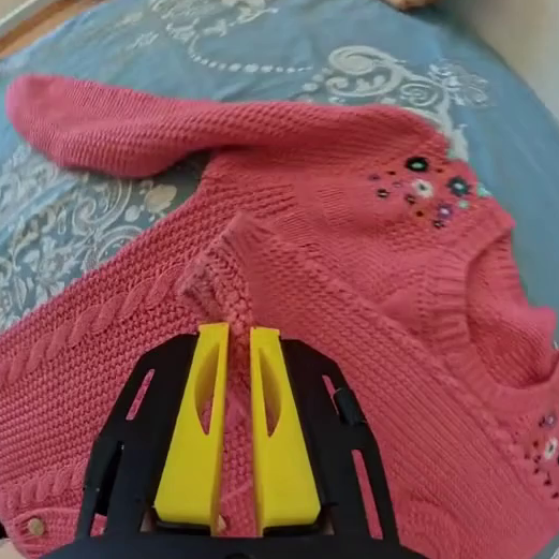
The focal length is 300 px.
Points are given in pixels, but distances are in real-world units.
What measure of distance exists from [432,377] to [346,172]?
19.9 cm

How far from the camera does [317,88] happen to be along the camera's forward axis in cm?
32.8

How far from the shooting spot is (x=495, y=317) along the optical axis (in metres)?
0.234

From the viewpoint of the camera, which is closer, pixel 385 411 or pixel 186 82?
pixel 385 411

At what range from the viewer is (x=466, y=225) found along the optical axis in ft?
0.868

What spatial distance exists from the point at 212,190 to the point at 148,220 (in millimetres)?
72

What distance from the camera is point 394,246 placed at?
0.854ft

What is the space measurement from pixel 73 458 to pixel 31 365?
0.101 metres

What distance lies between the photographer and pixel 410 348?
230 millimetres

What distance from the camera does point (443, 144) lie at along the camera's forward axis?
0.950ft

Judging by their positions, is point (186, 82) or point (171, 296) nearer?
point (171, 296)

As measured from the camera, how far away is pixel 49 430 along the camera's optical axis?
0.202 metres

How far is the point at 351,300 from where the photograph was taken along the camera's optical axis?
23.8 cm

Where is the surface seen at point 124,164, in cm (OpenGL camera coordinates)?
(-15.4, 12.5, -27.8)

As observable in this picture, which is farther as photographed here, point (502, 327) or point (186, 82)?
point (186, 82)

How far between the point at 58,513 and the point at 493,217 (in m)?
0.527

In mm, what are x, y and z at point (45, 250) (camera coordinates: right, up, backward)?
(-255, 44, -270)

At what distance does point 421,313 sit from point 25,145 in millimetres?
528

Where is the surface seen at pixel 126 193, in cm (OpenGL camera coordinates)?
(-15.8, 9.6, -28.8)

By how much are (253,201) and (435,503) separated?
0.311m

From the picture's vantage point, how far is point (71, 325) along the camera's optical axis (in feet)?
0.760
